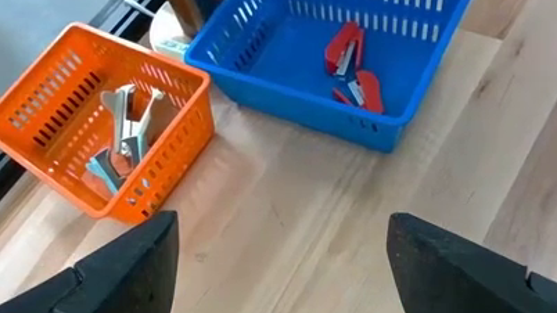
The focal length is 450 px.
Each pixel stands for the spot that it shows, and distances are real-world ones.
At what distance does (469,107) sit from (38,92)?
1.029ft

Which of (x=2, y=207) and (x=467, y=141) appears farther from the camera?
(x=2, y=207)

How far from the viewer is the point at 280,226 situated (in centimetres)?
28.3

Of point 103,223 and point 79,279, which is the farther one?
point 103,223

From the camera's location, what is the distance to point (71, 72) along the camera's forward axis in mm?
354

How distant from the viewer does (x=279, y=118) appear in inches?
12.76

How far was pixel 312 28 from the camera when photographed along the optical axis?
354mm

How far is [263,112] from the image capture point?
32.8 centimetres

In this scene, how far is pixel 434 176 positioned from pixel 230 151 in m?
0.136

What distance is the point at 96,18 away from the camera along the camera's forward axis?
189.7 centimetres

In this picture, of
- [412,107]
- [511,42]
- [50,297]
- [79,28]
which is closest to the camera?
[50,297]

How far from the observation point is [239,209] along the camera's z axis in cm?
29.6

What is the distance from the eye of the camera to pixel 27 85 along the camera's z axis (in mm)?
331

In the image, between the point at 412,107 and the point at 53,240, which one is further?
the point at 53,240

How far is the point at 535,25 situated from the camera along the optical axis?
0.314m

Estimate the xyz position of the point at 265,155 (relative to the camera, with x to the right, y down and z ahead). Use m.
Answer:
(-0.010, 0.000, 0.312)

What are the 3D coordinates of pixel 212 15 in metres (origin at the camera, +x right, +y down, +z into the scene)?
(-0.046, -0.097, 0.309)

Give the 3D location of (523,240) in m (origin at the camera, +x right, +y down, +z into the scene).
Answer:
(0.130, 0.045, 0.248)

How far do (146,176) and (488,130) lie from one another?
212 mm

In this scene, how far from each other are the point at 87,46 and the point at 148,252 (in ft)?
1.049

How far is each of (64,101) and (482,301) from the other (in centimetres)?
35.8

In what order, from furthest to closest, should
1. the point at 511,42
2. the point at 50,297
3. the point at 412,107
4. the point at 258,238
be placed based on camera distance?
the point at 511,42 > the point at 258,238 > the point at 412,107 > the point at 50,297

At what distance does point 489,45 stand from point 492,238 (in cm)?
13.9
